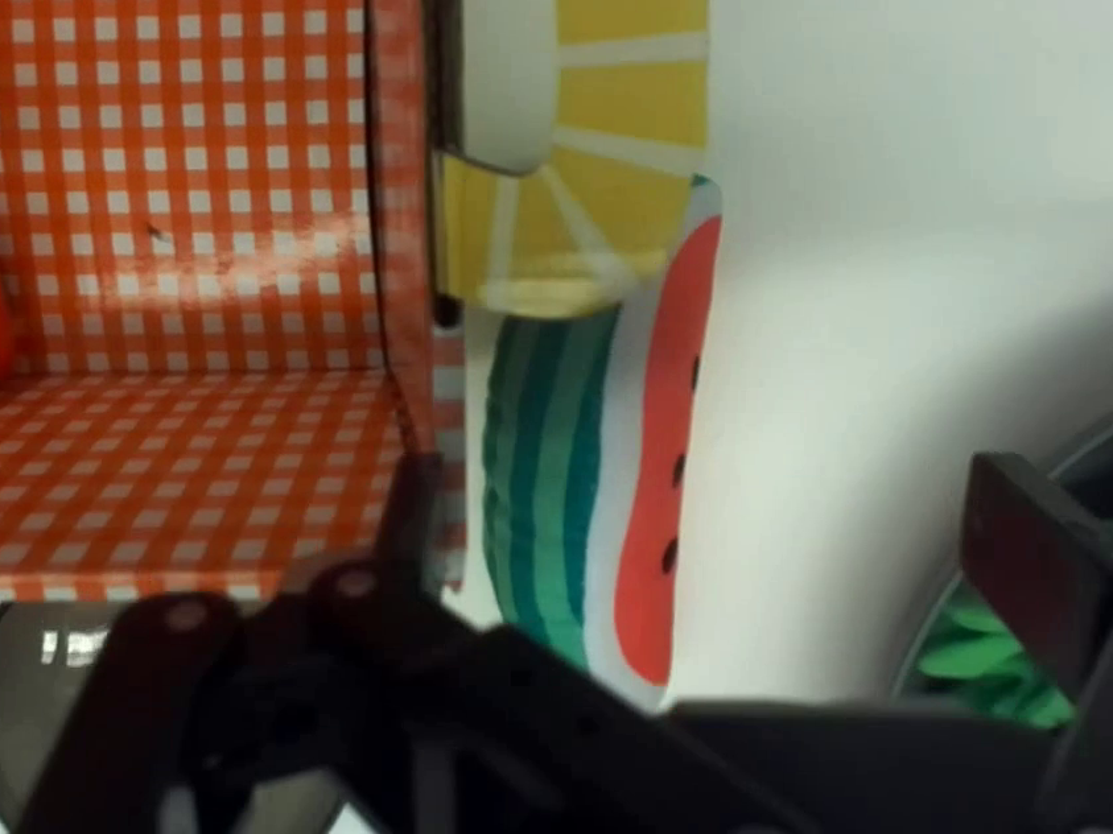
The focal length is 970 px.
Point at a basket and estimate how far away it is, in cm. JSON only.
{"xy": [170, 139], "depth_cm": 24.6}
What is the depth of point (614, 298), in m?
0.153
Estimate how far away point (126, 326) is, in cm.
25.7
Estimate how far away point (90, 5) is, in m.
0.240
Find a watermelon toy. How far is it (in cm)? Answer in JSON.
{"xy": [593, 376], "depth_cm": 20.4}
